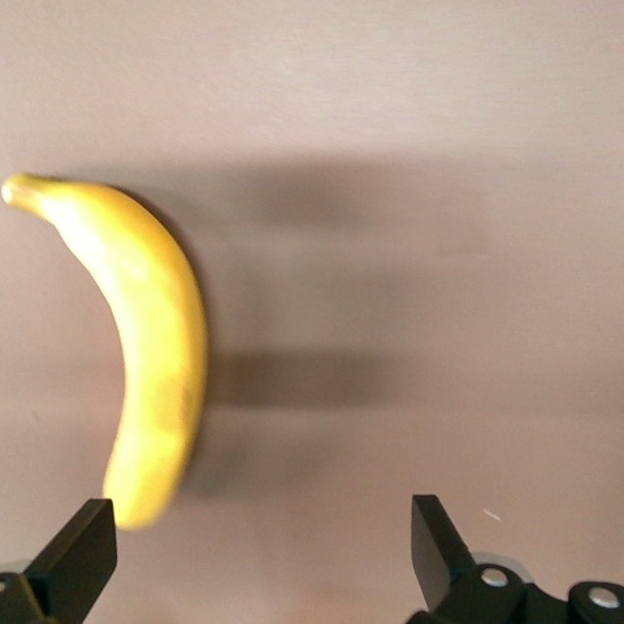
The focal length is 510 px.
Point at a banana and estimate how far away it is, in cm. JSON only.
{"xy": [142, 272], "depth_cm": 22.1}
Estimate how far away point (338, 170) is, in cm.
22.6
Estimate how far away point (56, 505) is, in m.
0.307
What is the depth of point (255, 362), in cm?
26.4
